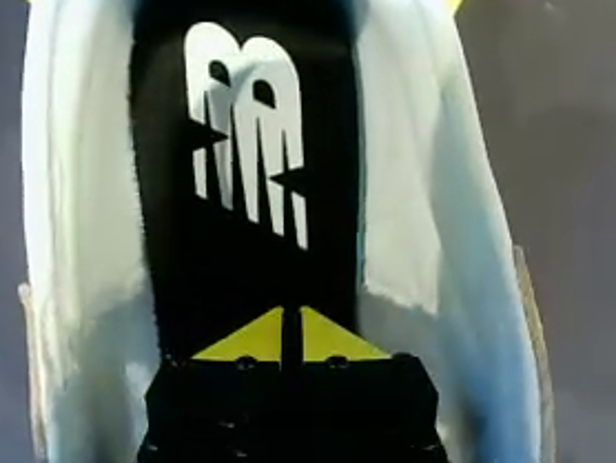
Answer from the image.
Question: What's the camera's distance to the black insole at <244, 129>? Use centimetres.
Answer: 11.5

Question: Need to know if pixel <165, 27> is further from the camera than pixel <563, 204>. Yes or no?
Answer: no

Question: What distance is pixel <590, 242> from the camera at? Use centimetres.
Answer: 16.5

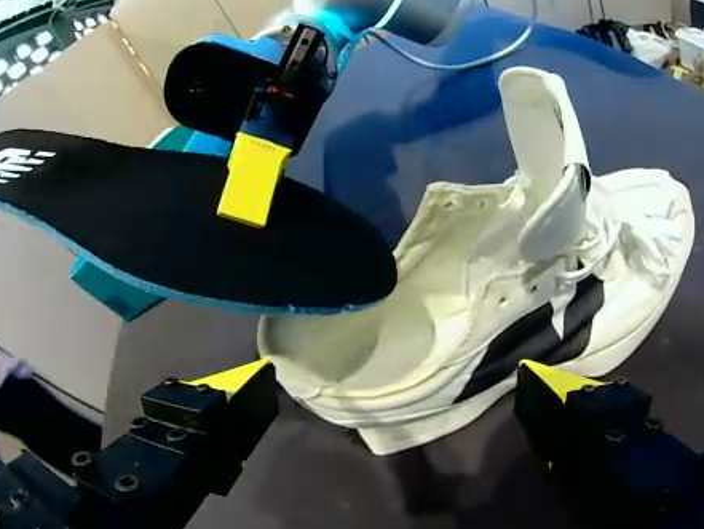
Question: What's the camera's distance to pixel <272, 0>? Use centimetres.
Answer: 165.0

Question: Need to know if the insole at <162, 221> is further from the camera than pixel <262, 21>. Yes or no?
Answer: no

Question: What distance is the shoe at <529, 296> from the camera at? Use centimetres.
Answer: 12.3

